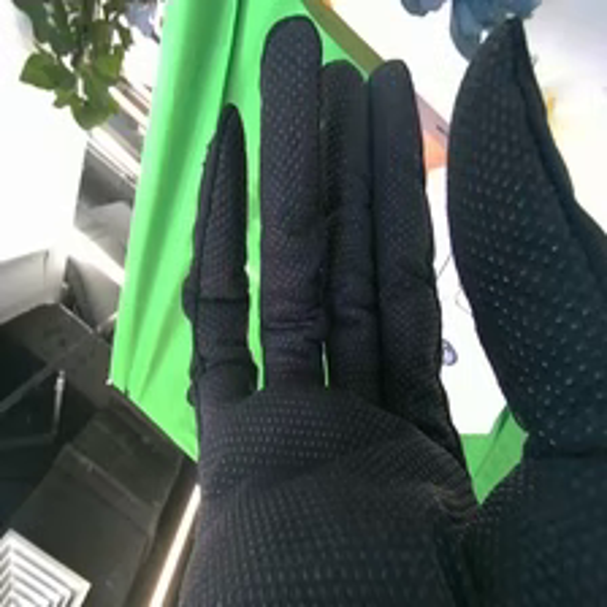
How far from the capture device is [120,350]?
1.273m

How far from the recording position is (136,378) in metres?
1.299

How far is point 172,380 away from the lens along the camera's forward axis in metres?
1.315

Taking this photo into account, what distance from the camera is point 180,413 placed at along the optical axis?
1.339 m

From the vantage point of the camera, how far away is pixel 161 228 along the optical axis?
1202 mm
